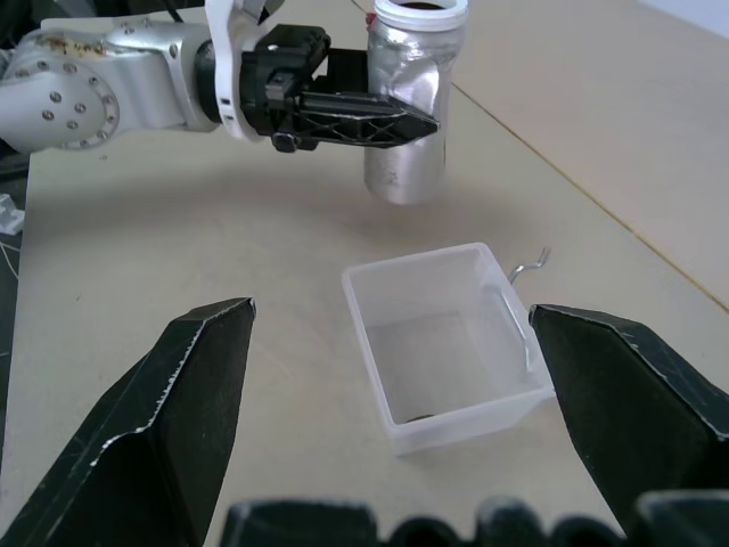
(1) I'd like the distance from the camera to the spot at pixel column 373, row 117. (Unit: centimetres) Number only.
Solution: 21.9
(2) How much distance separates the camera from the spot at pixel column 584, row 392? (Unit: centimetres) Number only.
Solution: 8.3
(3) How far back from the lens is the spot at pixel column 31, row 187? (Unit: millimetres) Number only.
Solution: 327
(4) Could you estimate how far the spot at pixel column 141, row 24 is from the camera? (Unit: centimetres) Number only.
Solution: 24.8
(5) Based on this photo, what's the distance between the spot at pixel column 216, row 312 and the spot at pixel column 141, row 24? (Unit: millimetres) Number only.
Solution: 239
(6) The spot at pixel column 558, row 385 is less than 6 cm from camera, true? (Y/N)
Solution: N
